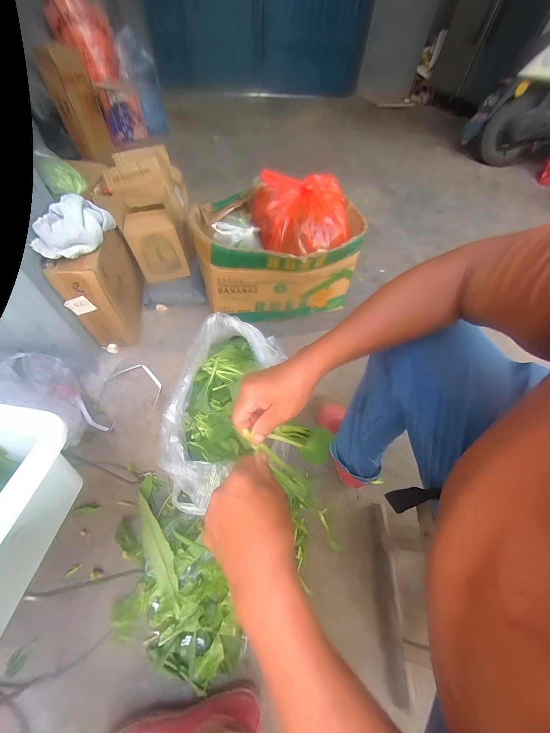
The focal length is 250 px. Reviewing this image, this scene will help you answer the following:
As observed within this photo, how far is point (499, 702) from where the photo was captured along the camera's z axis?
0.507 feet

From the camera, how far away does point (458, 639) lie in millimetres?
187

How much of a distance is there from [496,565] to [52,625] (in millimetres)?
670

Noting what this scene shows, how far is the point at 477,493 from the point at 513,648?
8.8 centimetres

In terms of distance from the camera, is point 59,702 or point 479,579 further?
point 59,702

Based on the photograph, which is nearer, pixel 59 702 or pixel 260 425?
pixel 260 425

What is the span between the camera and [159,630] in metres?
0.429

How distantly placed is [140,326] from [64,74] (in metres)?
2.126

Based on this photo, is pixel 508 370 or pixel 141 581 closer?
pixel 508 370

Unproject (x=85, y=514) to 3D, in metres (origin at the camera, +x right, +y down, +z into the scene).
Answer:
(-0.400, 0.313, 0.524)

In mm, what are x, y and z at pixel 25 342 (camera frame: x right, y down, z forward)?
(-599, -58, 596)

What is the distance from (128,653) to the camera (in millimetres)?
432

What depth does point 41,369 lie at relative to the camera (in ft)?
2.028

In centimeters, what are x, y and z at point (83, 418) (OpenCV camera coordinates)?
(-49.6, 13.4, 64.4)

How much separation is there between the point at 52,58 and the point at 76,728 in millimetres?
2899

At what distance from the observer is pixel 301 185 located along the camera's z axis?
0.655 meters

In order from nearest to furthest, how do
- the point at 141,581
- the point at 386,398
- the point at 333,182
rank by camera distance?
the point at 386,398 → the point at 141,581 → the point at 333,182

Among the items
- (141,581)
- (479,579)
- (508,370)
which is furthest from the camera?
(141,581)

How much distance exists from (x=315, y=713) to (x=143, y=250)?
92.0 cm

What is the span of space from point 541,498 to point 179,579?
21.84 inches

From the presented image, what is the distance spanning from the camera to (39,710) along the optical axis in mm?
385

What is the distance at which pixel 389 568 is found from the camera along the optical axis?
1.685 feet

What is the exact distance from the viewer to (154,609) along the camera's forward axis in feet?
1.441
